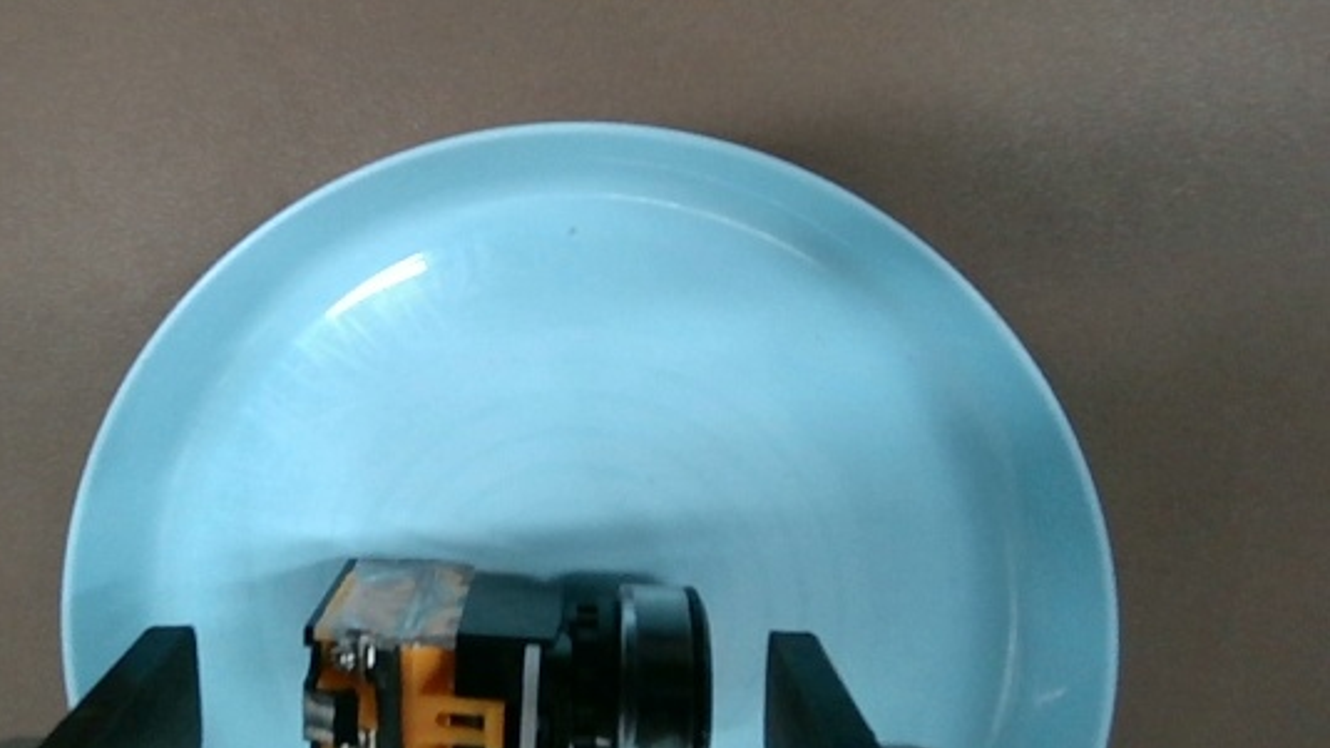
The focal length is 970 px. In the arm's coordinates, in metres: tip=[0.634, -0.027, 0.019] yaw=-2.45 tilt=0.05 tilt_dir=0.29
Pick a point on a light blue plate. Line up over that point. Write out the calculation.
Light blue plate: pixel (543, 349)
Where the gripper would land: (481, 685)
Error right in the image: about 0.010 m
Error up in the image: about 0.056 m
Image right, in the arm's axes = (cos(yaw), sin(yaw)) = (cos(-2.45), sin(-2.45)) = (-0.770, -0.638)
Image up, in the arm's axes = (-sin(yaw), cos(yaw)) = (0.638, -0.770)
Move = error right * image right + error up * image up = 0.010 * (-0.770, -0.638) + 0.056 * (0.638, -0.770) = (0.028, -0.050) m
Goal = tip + move = (0.634, -0.027) + (0.028, -0.050) = (0.662, -0.077) m
Distance to move = sqrt(0.028^2 + (-0.050)^2) = 0.057 m
Lined up before moving (within 0.02 m)? 0.057 >= 0.02, so no
